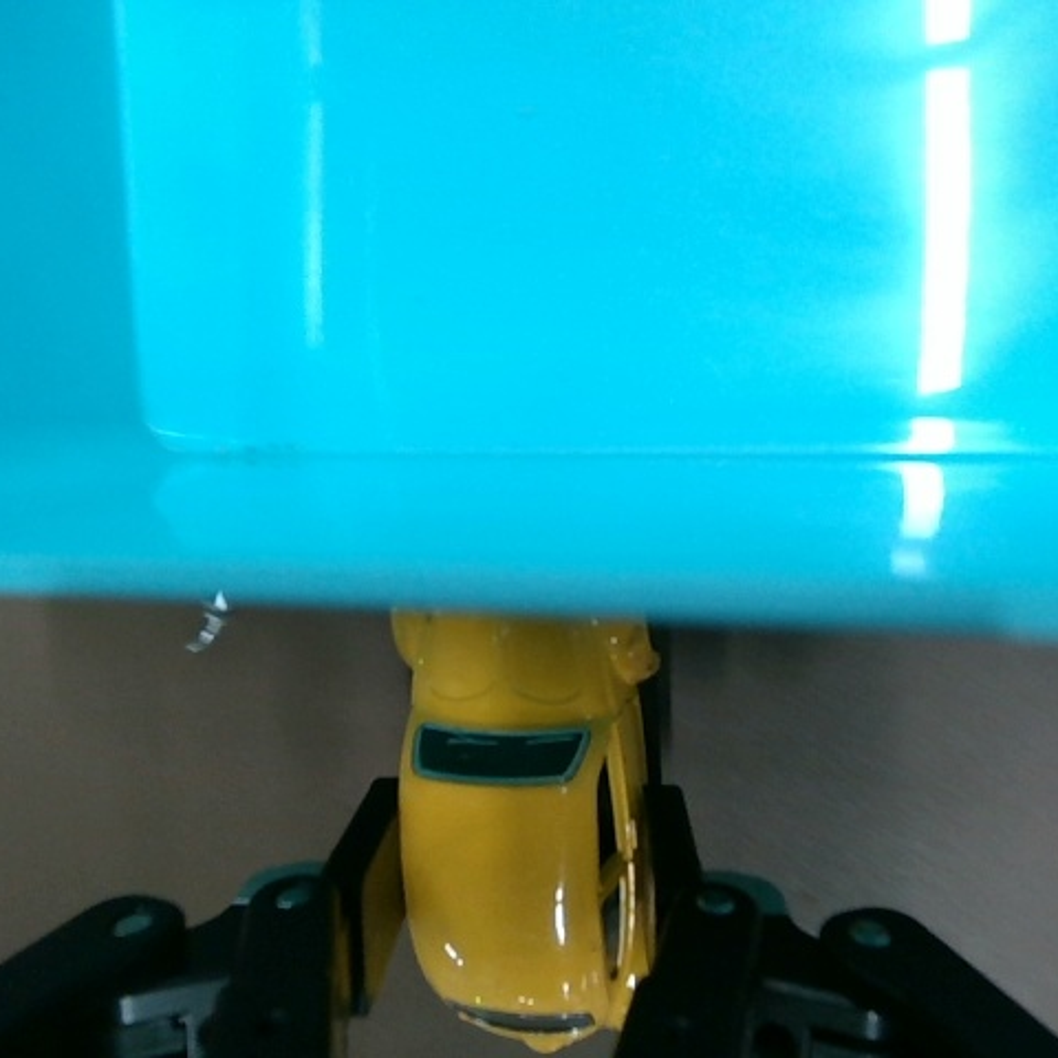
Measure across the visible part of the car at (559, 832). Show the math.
Real span ≈ 3.9 cm
Edges: (402, 831), (645, 833)
Span in pixels = sqrt((645 - 402)^2 + (833 - 831)^2) = 243 px
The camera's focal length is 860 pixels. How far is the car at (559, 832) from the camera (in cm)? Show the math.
Distance = focal length * real span / span in pixels = 860 * 3.9 / 243 = 13.8 cm
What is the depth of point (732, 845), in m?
0.180
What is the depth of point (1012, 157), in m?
0.152
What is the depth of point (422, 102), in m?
0.175
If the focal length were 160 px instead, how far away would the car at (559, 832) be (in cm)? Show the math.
Distance = focal length * real span / span in pixels = 160 * 3.9 / 243 = 2.6 cm
